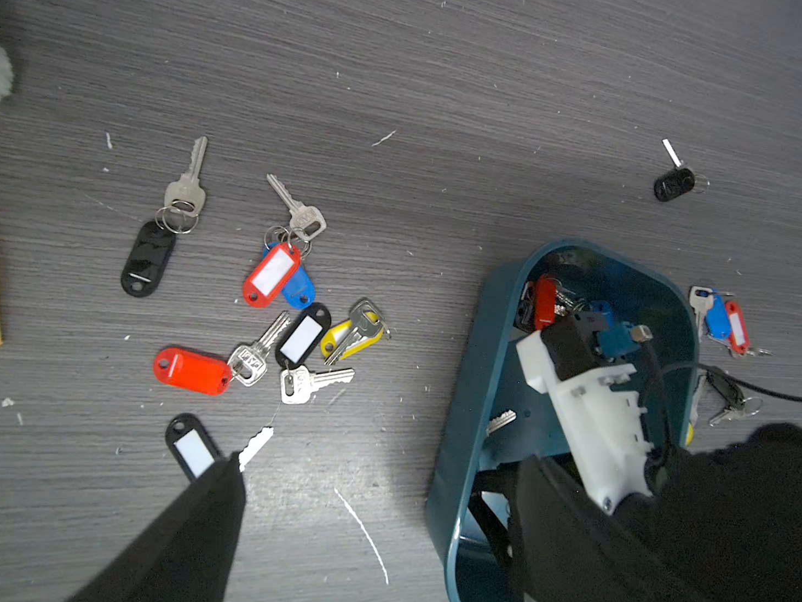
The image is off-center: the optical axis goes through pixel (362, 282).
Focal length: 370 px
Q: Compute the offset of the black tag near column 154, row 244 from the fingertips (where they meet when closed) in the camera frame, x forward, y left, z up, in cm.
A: (14.4, 14.2, 7.0)
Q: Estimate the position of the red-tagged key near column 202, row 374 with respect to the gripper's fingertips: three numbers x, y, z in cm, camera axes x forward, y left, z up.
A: (14.7, 11.2, -1.1)
